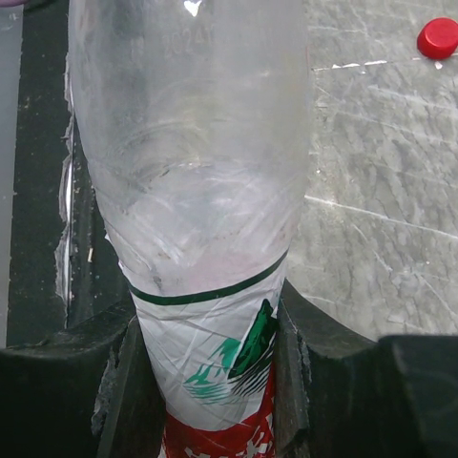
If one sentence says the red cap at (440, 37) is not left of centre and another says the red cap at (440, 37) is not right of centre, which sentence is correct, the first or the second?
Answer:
the first
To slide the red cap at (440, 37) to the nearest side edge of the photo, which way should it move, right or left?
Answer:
right
